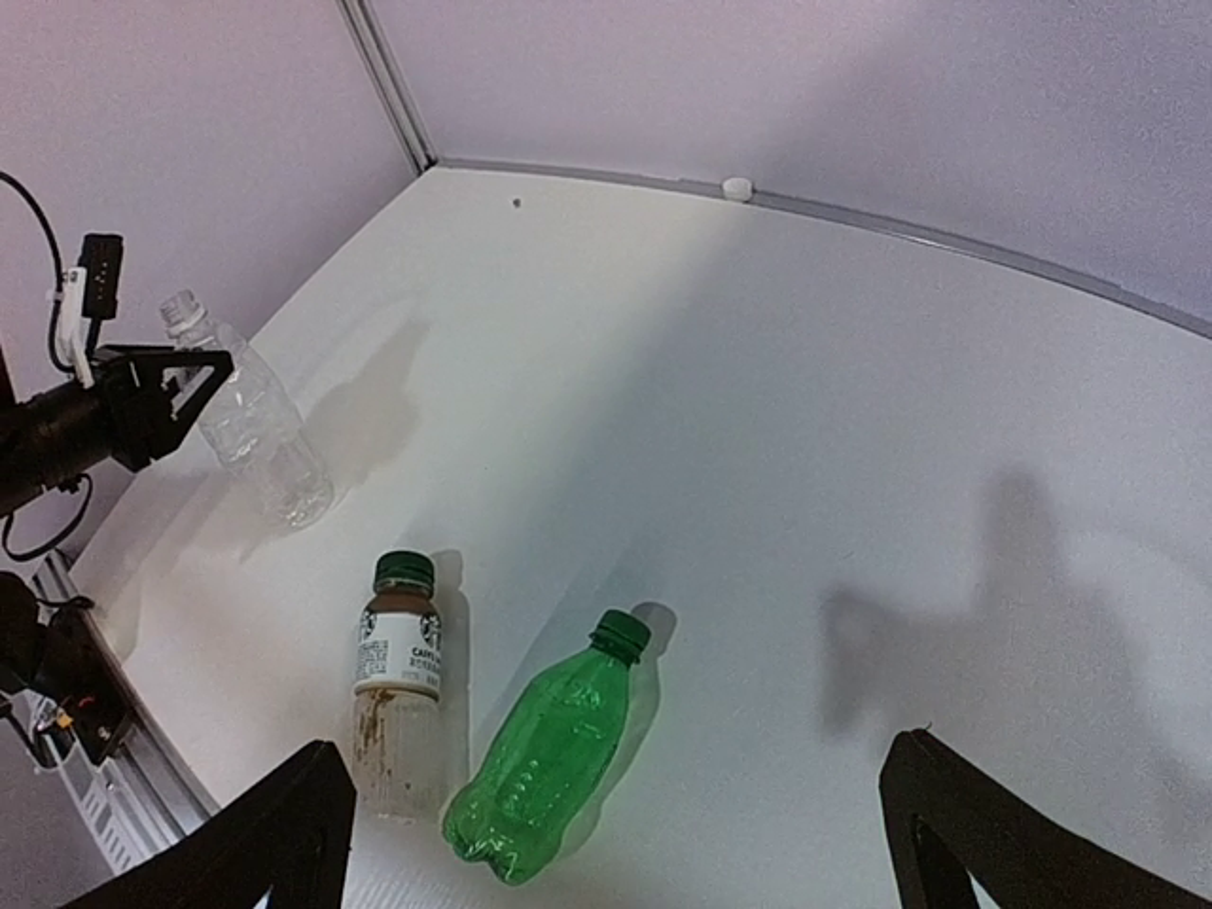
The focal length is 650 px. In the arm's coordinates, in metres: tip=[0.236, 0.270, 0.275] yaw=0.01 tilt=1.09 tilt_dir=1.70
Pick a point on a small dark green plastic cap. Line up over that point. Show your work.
Small dark green plastic cap: at (398, 569)
Where the gripper would land: (728, 838)
Gap right in the picture ≈ -0.189 m
Gap up in the picture ≈ 0.166 m
Picture right, in the arm's axes = (cos(yaw), sin(yaw)) = (cos(0.01), sin(0.01)) = (1.000, 0.010)
Picture up, in the arm's axes = (-sin(yaw), cos(yaw)) = (-0.010, 1.000)
Move = gap right · picture right + gap up · picture up = -0.189 · (1.000, 0.010) + 0.166 · (-0.010, 1.000) = (-0.191, 0.164) m
New position = tip + move = (0.236, 0.270) + (-0.191, 0.164) = (0.045, 0.434) m
Length of the move = √((-0.191)² + 0.164²) = 0.252 m
Lined up before moving (within 0.02 m)? 0.252 ≥ 0.02, so no
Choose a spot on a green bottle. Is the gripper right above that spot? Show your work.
Green bottle: at (553, 748)
Where the gripper would land: (728, 838)
Gap right in the picture ≈ -0.082 m
Gap up in the picture ≈ 0.049 m
Picture right, in the arm's axes = (cos(yaw), sin(yaw)) = (cos(0.01), sin(0.01)) = (1.000, 0.010)
Picture up, in the arm's axes = (-sin(yaw), cos(yaw)) = (-0.010, 1.000)
Move = gap right · picture right + gap up · picture up = -0.082 · (1.000, 0.010) + 0.049 · (-0.010, 1.000) = (-0.082, 0.048) m
New position = tip + move = (0.236, 0.270) + (-0.082, 0.048) = (0.154, 0.318) m
Length of the move = √((-0.082)² + 0.048²) = 0.095 m
Lined up (within 0.02 m)? 0.095 ≥ 0.02, so no
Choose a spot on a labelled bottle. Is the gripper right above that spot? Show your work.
Labelled bottle: at (250, 421)
Where the gripper would land: (728, 838)
Gap right in the picture ≈ -0.306 m
Gap up in the picture ≈ 0.266 m
Picture right, in the arm's axes = (cos(yaw), sin(yaw)) = (cos(0.01), sin(0.01)) = (1.000, 0.010)
Picture up, in the arm's axes = (-sin(yaw), cos(yaw)) = (-0.010, 1.000)
Move = gap right · picture right + gap up · picture up = -0.306 · (1.000, 0.010) + 0.266 · (-0.010, 1.000) = (-0.309, 0.263) m
New position = tip + move = (0.236, 0.270) + (-0.309, 0.263) = (-0.073, 0.533) m
Length of the move = √((-0.309)² + 0.263²) = 0.406 m
Lined up (within 0.02 m)? 0.406 ≥ 0.02, so no
